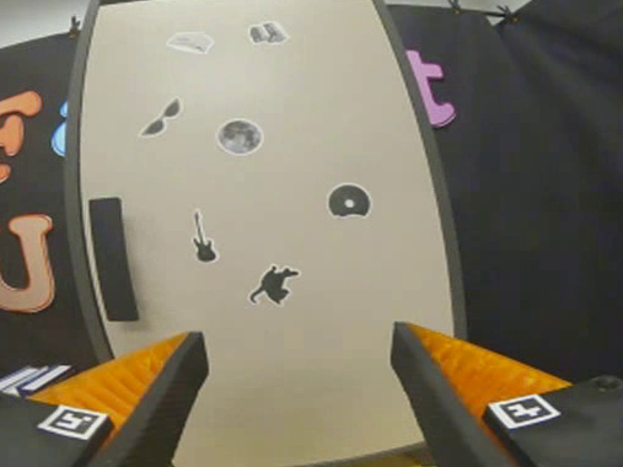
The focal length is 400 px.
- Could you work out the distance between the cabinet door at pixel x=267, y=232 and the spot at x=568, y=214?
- About 98.2 centimeters.
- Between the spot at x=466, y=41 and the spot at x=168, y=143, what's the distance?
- Straight line: 109.0 centimeters.
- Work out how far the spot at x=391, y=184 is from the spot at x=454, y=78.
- My estimate is 81.1 centimeters.
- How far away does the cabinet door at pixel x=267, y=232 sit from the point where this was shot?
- Depth: 39.6 centimeters.
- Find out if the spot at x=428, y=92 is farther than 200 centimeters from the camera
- nope
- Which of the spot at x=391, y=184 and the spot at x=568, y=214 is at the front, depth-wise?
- The spot at x=391, y=184 is the nearer one.
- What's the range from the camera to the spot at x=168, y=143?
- It's roughly 38.1 centimeters from the lens.
